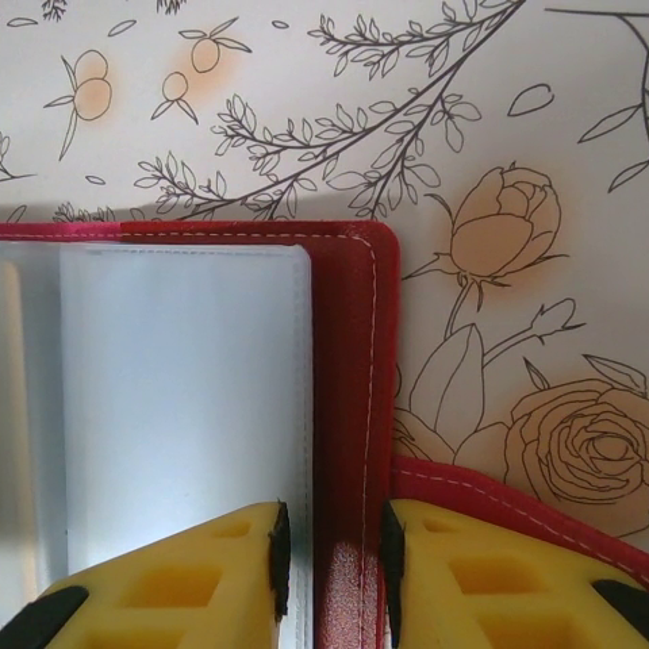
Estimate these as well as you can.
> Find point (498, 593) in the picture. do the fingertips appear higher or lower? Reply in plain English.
In the picture, the fingertips appear higher than point (498, 593).
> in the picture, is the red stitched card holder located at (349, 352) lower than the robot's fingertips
No.
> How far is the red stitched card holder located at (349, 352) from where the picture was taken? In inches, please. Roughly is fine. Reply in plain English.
In camera coordinates, the red stitched card holder located at (349, 352) has a depth of 4 inches.
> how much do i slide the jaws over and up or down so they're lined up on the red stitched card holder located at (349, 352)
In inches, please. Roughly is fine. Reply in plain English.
In the plane perpendicular to the gripper's axis, the tool must move to align with the red stitched card holder located at (349, 352) by 0 inches to the right and 1 inch up.
